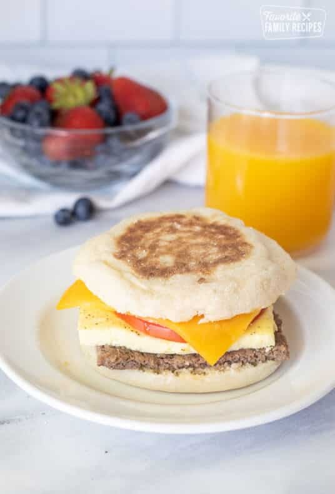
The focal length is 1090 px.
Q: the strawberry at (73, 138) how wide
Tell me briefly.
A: 3.2 cm, roughly.
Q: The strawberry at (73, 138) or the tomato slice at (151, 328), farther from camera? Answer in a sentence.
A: That would be the strawberry.
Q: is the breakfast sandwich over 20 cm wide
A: No
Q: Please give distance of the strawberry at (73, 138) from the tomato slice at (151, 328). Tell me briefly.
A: About 22.3 cm.
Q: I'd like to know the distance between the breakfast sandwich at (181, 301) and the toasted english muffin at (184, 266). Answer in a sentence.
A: It comes to 2.7 cm.
